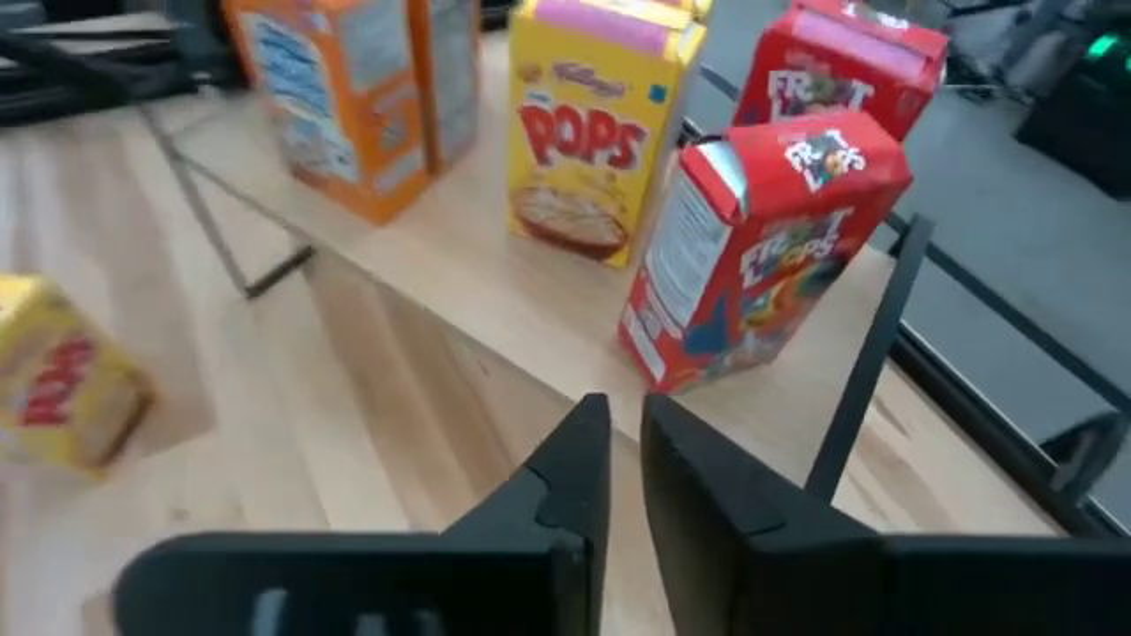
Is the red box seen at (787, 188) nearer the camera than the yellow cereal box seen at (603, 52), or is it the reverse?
the red box
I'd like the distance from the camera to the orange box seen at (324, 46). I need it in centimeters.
23.3 cm
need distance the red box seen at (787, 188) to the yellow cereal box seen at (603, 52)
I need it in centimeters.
9.1 cm
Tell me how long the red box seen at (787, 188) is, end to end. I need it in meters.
0.132 m
